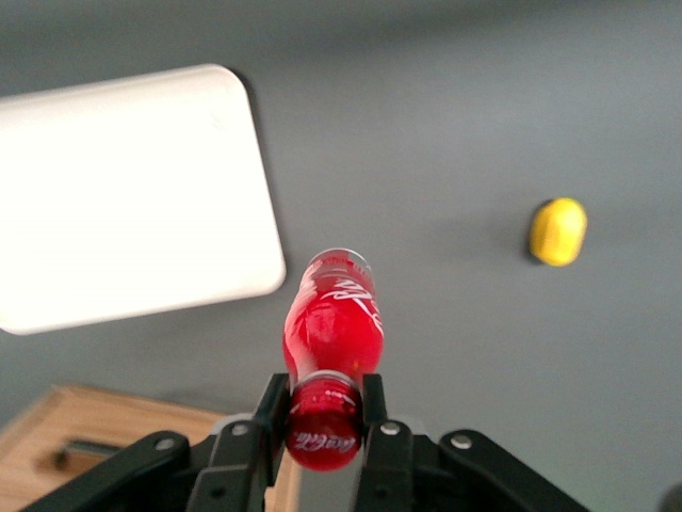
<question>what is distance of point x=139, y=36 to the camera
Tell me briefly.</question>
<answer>The camera is 431 millimeters from point x=139, y=36.</answer>
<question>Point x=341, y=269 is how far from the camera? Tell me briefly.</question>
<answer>About 242 millimeters from the camera.</answer>
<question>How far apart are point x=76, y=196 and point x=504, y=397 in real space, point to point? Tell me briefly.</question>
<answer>The distance is about 616 millimeters.</answer>
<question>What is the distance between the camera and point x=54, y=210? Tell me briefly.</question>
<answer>478 millimeters from the camera.</answer>
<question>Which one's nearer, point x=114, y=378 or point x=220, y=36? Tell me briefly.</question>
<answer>That's point x=220, y=36.</answer>
